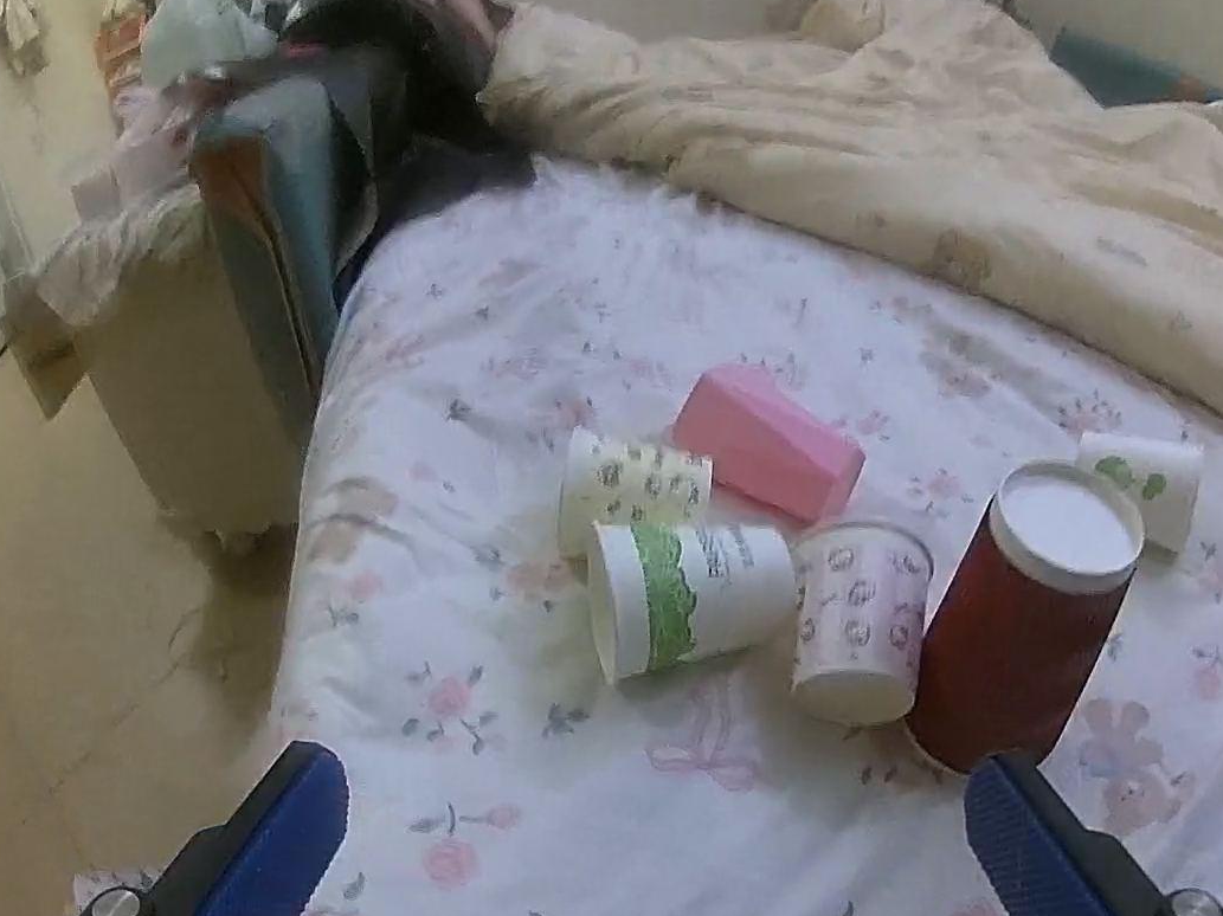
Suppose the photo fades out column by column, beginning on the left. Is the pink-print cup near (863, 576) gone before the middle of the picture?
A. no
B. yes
A
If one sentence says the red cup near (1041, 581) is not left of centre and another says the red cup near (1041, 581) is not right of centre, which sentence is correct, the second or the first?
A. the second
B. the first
B
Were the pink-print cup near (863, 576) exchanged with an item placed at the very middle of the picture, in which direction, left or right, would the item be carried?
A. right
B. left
A
